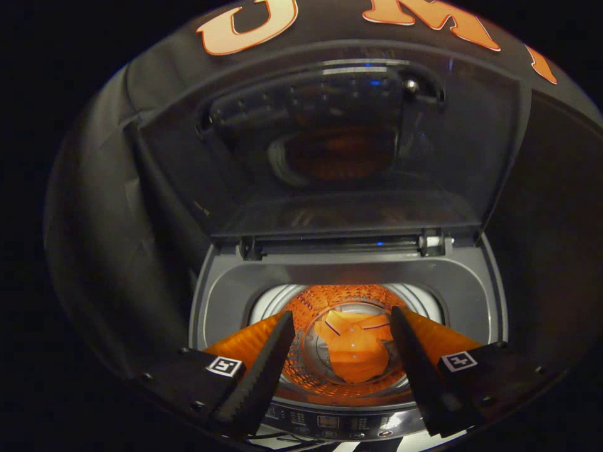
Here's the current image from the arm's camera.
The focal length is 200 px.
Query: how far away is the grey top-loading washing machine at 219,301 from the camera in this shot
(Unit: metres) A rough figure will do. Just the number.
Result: 0.25
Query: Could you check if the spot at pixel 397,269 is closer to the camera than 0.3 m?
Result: yes
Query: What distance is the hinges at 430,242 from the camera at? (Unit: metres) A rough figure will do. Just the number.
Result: 0.21
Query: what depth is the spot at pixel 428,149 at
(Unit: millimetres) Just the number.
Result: 149
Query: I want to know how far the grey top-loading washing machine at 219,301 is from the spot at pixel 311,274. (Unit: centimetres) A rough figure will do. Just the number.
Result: 14
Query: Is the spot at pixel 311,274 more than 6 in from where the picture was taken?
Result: yes
